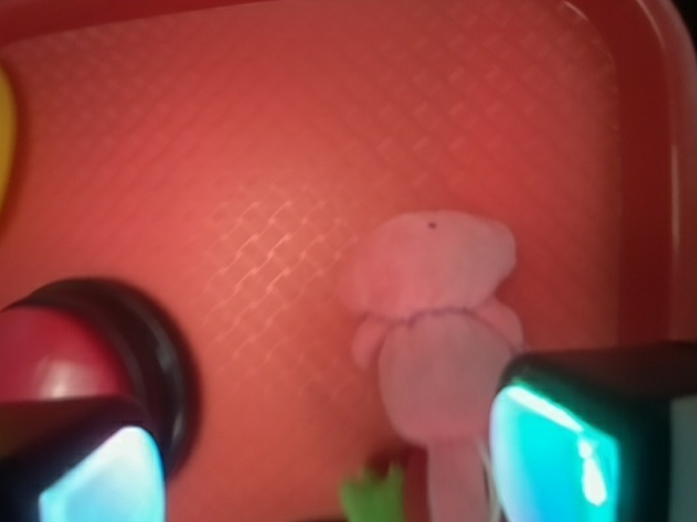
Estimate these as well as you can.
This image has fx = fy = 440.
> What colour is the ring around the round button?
Black
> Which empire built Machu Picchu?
Machu Picchu was built by the Inca Empire.
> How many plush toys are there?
Just one
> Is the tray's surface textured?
Yes, it is
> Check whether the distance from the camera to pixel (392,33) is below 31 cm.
yes
